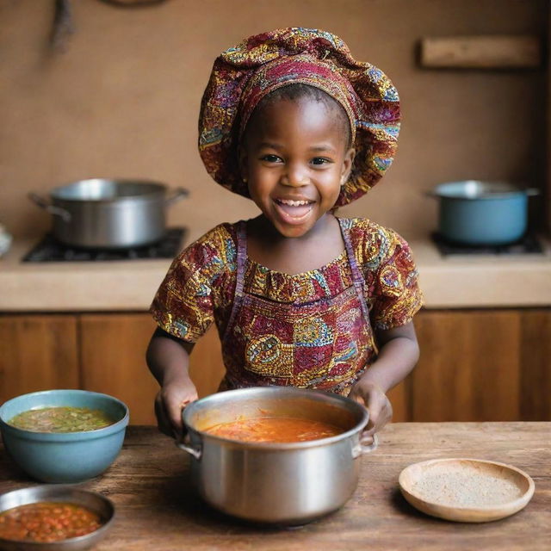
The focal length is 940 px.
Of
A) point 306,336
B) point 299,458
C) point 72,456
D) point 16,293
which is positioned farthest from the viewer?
point 16,293

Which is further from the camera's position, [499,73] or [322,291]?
[499,73]

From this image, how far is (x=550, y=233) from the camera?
3191 mm

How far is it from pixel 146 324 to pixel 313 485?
175 cm

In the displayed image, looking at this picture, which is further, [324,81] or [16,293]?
[16,293]

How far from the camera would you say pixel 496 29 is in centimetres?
323

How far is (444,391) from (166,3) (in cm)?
161

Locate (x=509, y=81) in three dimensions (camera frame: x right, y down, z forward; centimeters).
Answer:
(82, -68, 328)

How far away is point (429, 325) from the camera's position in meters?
2.89

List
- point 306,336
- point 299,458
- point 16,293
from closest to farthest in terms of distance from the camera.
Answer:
point 299,458 → point 306,336 → point 16,293

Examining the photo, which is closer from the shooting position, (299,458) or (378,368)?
(299,458)

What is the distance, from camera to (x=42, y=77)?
329 cm

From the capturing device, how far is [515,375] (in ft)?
9.66

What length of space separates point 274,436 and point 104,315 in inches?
64.2

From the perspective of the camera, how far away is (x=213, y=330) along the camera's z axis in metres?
2.92

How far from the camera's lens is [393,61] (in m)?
3.24

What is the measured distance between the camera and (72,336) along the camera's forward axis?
9.53 ft

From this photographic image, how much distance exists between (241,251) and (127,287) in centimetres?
121

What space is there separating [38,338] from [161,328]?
134cm

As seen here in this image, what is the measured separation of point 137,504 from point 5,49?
235 cm

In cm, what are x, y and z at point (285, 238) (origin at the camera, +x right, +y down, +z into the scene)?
(2, -7, 171)

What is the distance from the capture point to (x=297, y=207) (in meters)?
1.54

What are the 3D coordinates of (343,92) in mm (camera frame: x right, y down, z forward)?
(115, -311, 1594)
